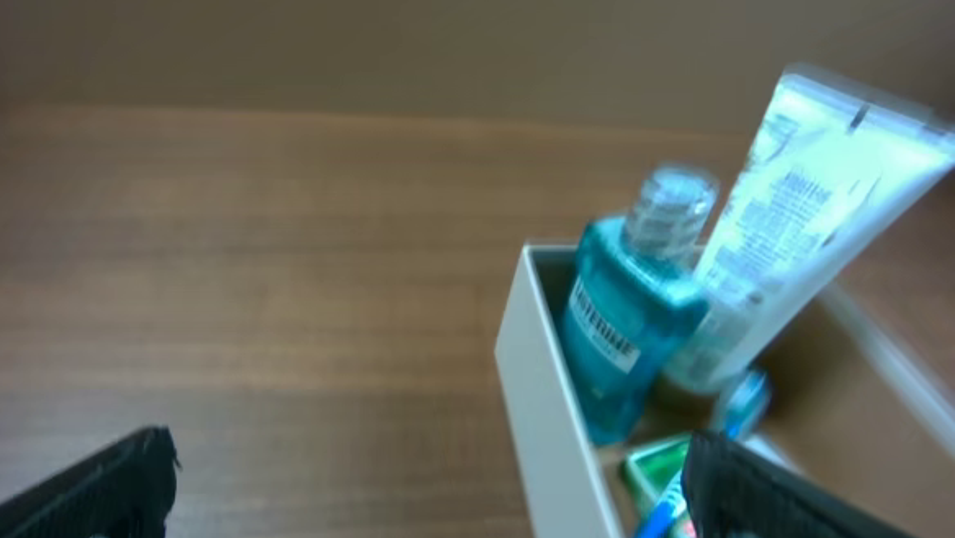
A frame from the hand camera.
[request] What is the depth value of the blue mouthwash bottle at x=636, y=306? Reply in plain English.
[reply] Looks like 25.6 centimetres.
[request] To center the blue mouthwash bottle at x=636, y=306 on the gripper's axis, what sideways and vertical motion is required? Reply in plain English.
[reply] It's 9.9 centimetres right and 5.8 centimetres down in the gripper's frame.
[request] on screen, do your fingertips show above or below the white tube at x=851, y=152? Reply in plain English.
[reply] In the shot, the fingertips are below the white tube at x=851, y=152.
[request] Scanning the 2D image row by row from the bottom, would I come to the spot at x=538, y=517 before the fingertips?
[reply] Yes.
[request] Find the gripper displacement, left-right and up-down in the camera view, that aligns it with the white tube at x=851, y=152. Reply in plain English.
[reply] Just 18.8 centimetres right and 1.4 centimetres up.
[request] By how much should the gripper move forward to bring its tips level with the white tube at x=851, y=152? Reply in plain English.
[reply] Something like 16.4 centimetres.
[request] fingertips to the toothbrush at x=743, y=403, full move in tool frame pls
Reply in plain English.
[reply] The fingertips will meet the toothbrush at x=743, y=403 after a gripper-frame move of 17.8 centimetres right, 13.0 centimetres down and 16.6 centimetres forward.
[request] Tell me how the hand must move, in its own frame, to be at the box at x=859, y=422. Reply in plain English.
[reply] In the end effector's own frame, reaching the box at x=859, y=422 takes a move of 23.7 centimetres right, 13.3 centimetres down and 15.3 centimetres forward.
